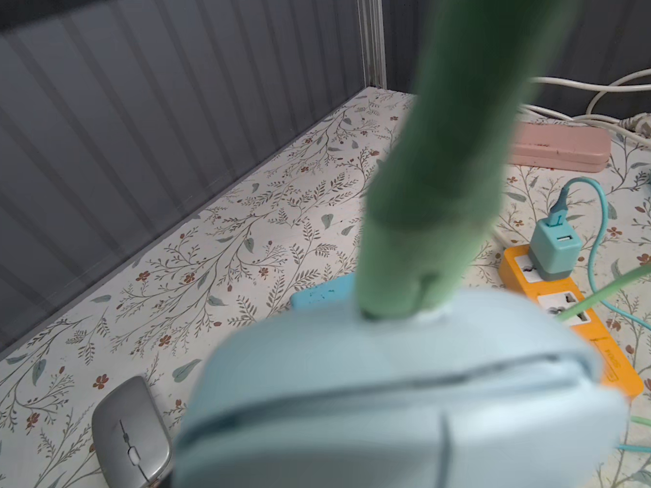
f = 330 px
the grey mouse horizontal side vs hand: Left
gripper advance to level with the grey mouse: 13.7 cm
